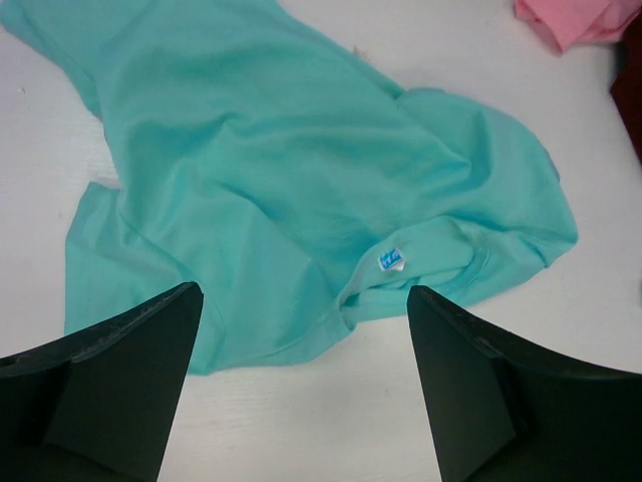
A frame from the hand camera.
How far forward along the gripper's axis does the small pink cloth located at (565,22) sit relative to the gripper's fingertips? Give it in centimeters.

33 centimeters.

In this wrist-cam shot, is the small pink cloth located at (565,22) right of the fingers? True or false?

True.

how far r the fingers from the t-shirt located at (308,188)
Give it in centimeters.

21 centimeters.

